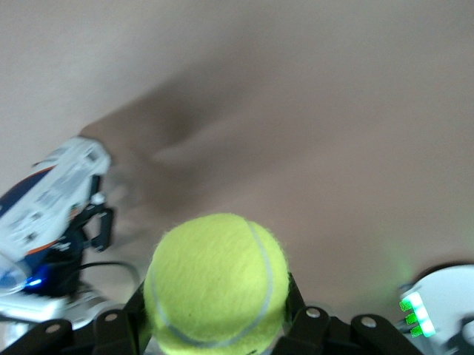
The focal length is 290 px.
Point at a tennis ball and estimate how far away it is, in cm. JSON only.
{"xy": [216, 285], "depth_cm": 11.8}
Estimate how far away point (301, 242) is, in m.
0.533
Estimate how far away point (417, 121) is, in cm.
36.1
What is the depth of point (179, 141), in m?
0.418
